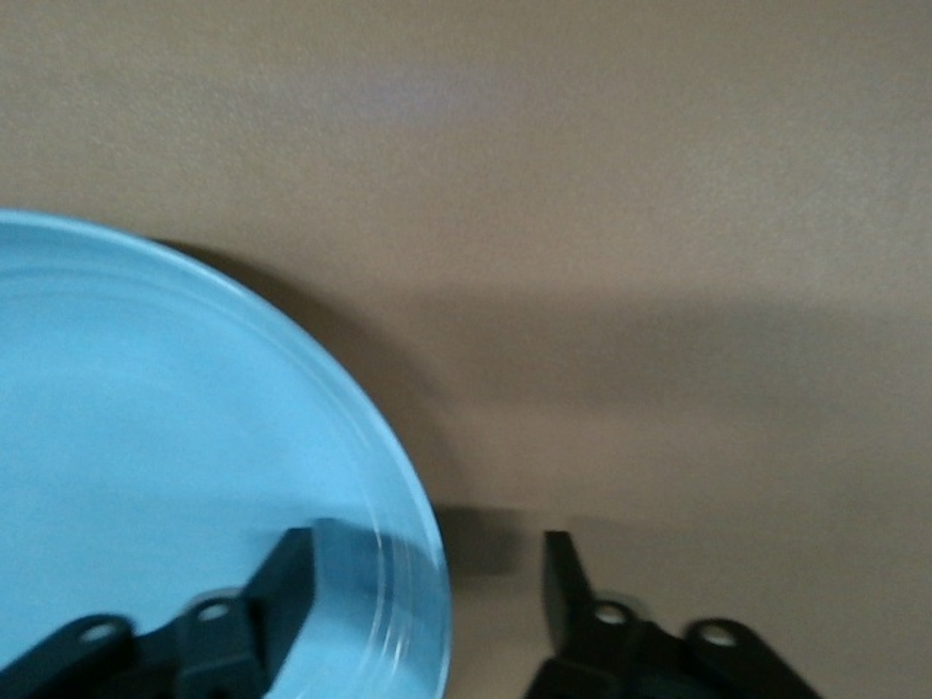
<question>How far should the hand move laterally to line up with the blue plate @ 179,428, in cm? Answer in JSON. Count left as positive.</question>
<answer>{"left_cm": 6.6}</answer>
